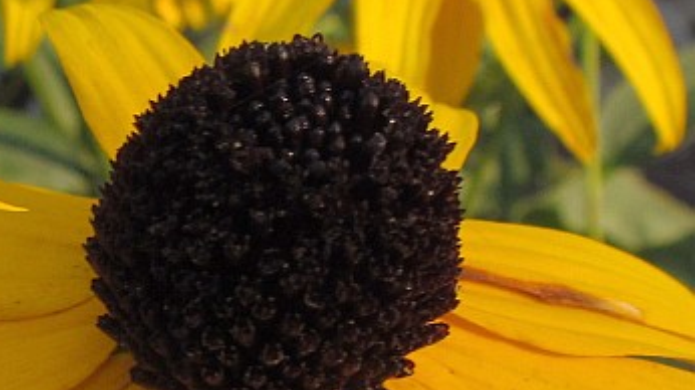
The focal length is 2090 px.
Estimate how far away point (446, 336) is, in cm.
10.7
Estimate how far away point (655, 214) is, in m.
0.216
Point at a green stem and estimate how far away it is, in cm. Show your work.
Location: (597, 157)
Edge pixels: (585, 23), (599, 240)
Size in the image = sqrt((599 - 585)^2 + (240 - 23)^2) = 217 px
Real size ≈ 1.7 cm
Depth = focal length * real size / size in the image = 2090 * 1.7 / 217 = 16.4 cm
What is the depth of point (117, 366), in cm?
10.8
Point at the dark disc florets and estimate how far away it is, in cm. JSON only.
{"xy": [280, 236], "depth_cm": 10.2}
